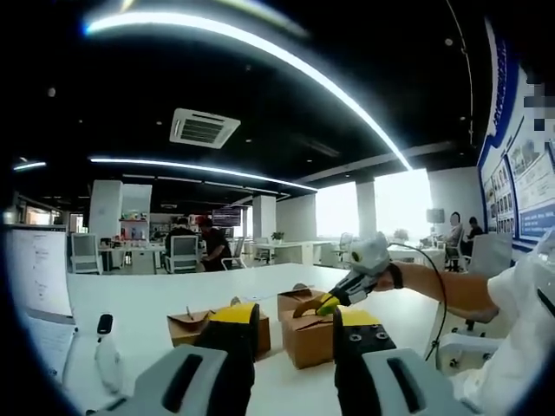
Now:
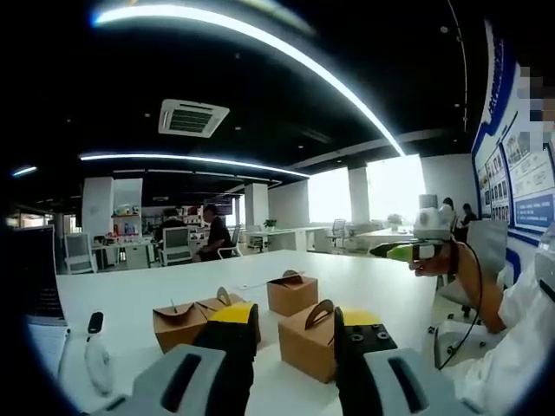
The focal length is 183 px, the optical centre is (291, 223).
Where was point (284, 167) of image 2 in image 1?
[293, 180]
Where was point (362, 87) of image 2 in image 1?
[371, 101]
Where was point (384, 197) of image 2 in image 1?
[391, 211]
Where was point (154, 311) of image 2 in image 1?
[169, 317]
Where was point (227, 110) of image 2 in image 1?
[238, 122]
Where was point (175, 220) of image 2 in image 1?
[184, 228]
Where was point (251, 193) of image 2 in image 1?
[260, 205]
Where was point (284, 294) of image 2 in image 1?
[293, 305]
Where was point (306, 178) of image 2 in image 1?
[314, 192]
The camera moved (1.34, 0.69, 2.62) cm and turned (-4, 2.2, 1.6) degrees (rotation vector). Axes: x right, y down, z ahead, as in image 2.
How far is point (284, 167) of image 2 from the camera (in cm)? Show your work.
In image 1: (293, 180)
Lens distortion: small
Corrected for the turn = (293, 180) rotated by (4, -2.2, -1.6) degrees = (285, 166)
Parallax in x = 285 - 284 = 1 px, too small to triangulate
Estimated depth ~ 518.2 cm
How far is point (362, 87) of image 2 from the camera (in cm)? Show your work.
In image 1: (371, 101)
Lens distortion: too large to triangulate
Estimated depth ~ 184.9 cm
